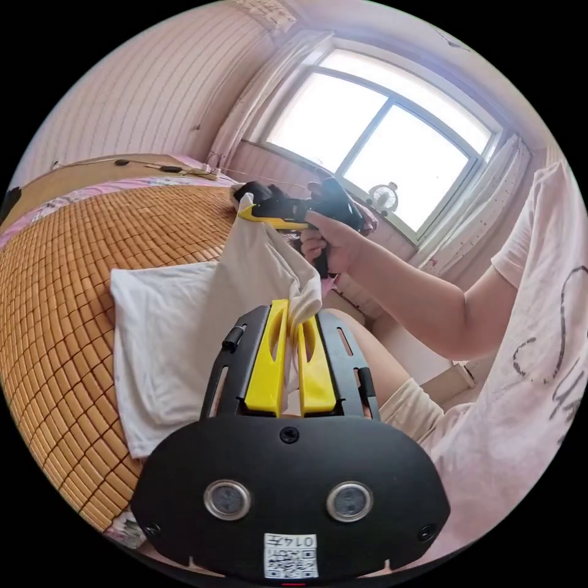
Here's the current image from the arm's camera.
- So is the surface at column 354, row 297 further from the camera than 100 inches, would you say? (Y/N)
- N
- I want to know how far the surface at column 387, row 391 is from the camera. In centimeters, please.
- 23.7 centimeters
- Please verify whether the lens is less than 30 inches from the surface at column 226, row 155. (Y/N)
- N
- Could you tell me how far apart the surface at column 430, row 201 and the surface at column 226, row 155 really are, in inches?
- 89.2 inches
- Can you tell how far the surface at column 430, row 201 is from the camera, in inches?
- 49.9 inches
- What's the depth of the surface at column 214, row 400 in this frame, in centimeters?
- 6.1 centimeters
